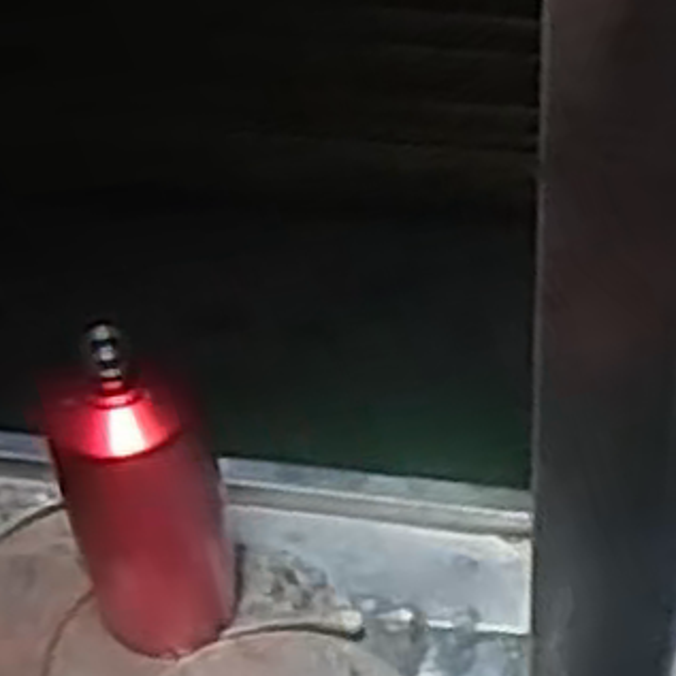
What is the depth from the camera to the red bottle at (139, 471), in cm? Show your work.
Edges: (89, 327), (195, 650)
Actual size across the line of sight ≈ 18.6 cm
Apparent size = √((195 − 89)² + (650 − 327)²) = 340 px
Focal length ≈ 1610 px
Distance = focal length × actual size / apparent size = 1610 × 18.6 / 340 = 88.1 cm
